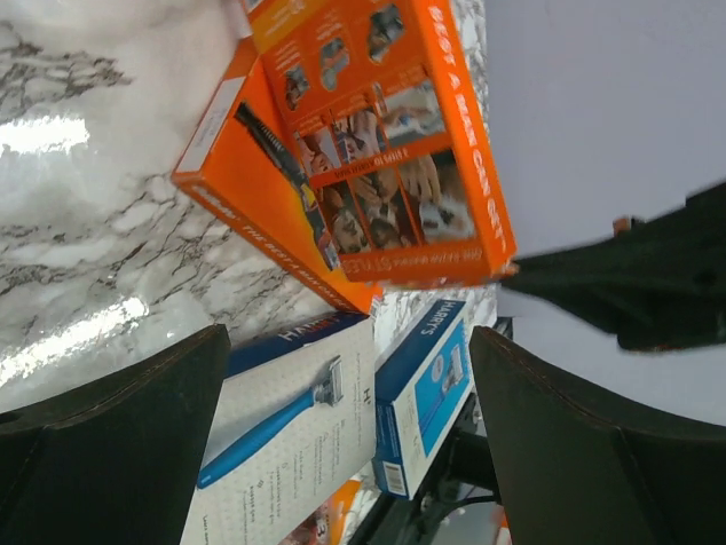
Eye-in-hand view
> Report the depth value at pixel (x=513, y=80). Use meters. Just the number.
0.659
> closer to camera: pixel (x=705, y=170) or pixel (x=397, y=84)?
pixel (x=397, y=84)
> When you look at this picture and think about how far things are from the camera, which would you say is nearer, pixel (x=220, y=333) or pixel (x=460, y=84)?
pixel (x=220, y=333)
> So how far is pixel (x=460, y=84) from pixel (x=216, y=93) in meters? Just the number.
0.133
> distance camera pixel (x=386, y=79)
Use meters. Just the number.
0.194
